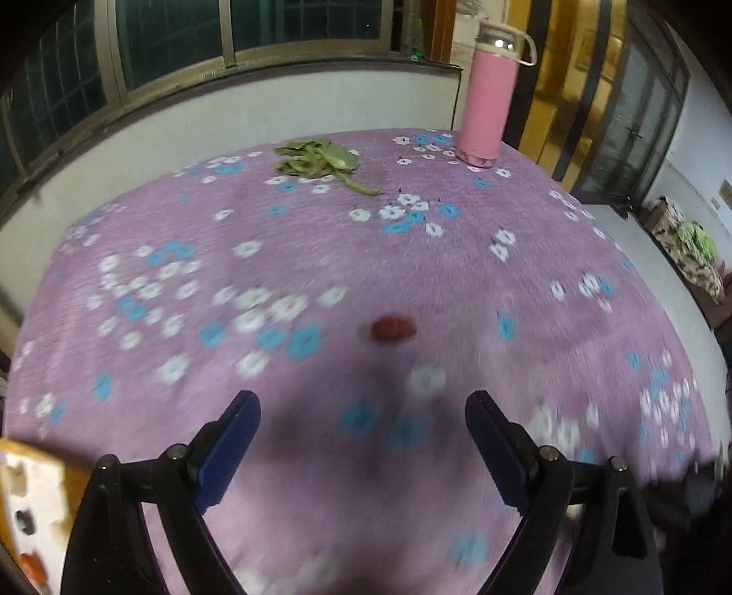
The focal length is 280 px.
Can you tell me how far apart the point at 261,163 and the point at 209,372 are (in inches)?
11.85

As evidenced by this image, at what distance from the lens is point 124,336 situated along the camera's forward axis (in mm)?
184

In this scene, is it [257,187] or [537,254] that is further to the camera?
[257,187]

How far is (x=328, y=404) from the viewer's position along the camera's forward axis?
0.166 metres

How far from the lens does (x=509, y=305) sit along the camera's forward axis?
0.702ft

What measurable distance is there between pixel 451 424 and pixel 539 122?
125.9 cm

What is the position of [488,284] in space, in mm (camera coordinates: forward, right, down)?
(225, 110, -26)

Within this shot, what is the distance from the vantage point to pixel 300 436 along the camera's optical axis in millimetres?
154

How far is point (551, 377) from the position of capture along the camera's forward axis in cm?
17.7

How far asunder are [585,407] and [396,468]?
0.158 meters

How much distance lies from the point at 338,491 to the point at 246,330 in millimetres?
127

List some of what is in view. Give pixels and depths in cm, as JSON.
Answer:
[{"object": "pink bottle", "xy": [487, 99], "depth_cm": 26.8}, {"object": "red fruit", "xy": [392, 327], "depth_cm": 18.4}]

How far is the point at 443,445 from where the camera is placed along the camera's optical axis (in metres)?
0.152

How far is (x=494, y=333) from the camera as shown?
0.198 meters

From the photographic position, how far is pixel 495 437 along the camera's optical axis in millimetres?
81

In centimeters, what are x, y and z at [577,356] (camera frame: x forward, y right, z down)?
(18.6, 18.5, 3.6)

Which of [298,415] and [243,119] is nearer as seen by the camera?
[298,415]

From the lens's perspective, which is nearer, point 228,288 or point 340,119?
point 228,288
